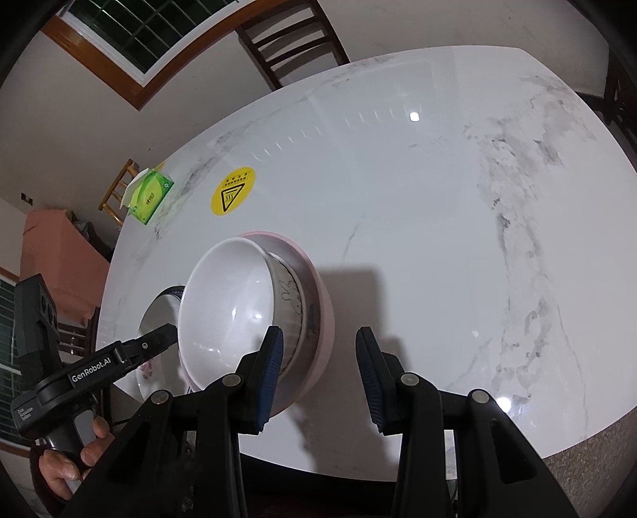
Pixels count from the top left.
**Would you say point (x=473, y=201) is behind point (x=284, y=271), depth-wise, from the camera's view?**
yes

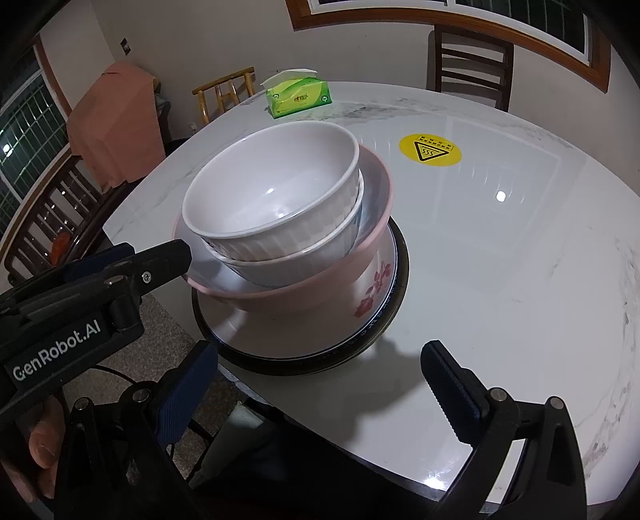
**Would you say point (x=263, y=343) is behind point (x=149, y=357), depth-wise, from the camera's view?**
no

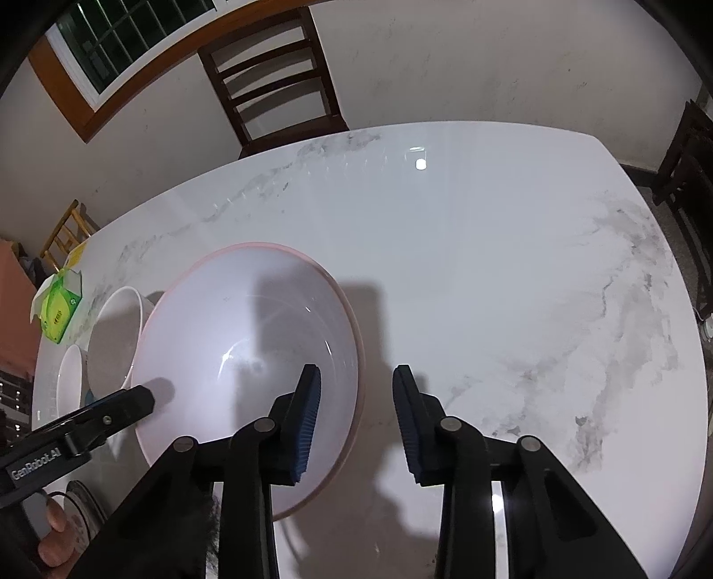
**Would you say point (x=526, y=325) is behind point (x=137, y=247), depth-wise, from the camera's view?**
no

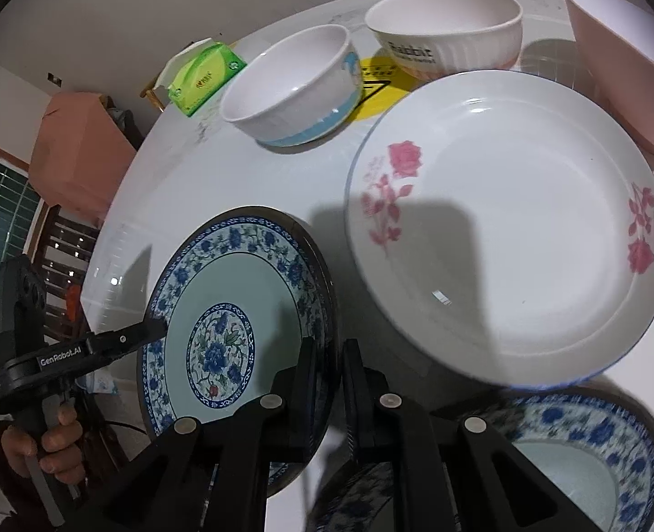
**Would you say point (x=203, y=294) is behind point (x=340, y=428), depth-wise, from the camera's view?**
yes

